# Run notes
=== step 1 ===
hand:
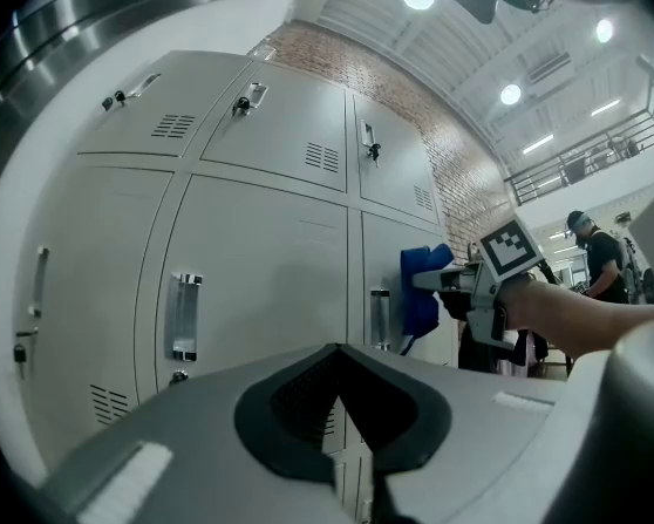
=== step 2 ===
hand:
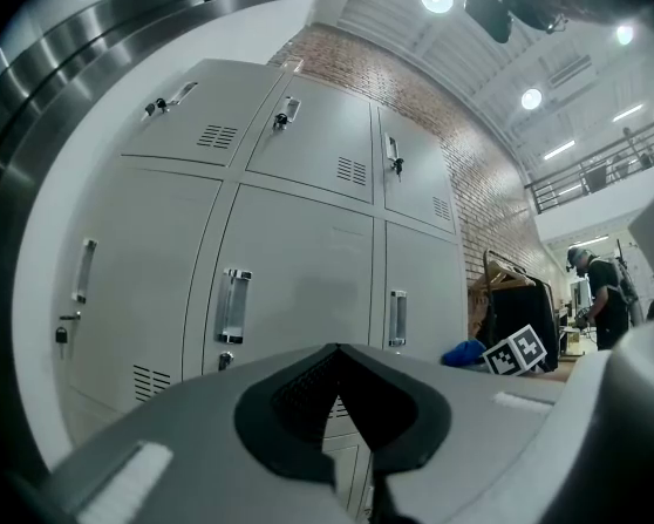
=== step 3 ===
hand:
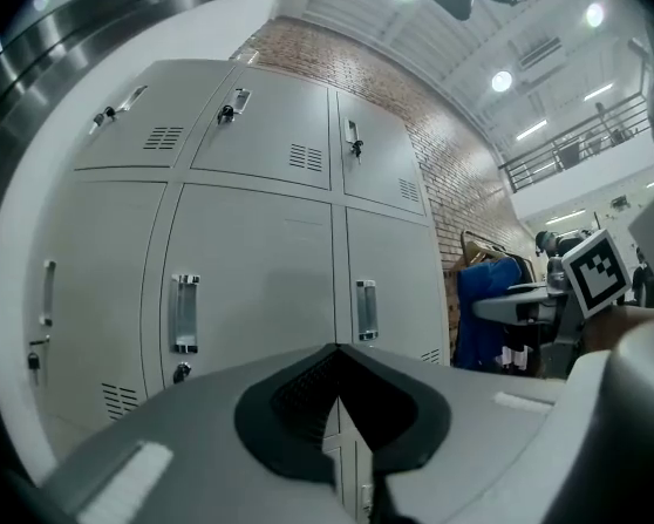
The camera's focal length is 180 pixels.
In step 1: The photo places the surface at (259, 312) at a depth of 22.2 centimeters.
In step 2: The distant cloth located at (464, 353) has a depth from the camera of 30.6 centimeters.
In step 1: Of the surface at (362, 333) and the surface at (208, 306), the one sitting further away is the surface at (362, 333).
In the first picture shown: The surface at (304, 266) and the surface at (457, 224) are 201.8 centimeters apart.
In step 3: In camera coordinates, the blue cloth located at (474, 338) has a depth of 18.5 centimeters.
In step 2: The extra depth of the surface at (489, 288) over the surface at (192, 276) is 56.3 centimeters.
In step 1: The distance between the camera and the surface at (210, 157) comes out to 23.7 centimeters.
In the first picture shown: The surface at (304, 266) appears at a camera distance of 25.9 centimeters.
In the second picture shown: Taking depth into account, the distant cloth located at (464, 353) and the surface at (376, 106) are 78.2 centimeters apart.
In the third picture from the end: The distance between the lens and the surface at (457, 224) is 160.9 centimeters.
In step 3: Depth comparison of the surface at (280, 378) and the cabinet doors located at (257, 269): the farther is the cabinet doors located at (257, 269).
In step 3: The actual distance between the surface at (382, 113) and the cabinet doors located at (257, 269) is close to 68.8 centimeters.
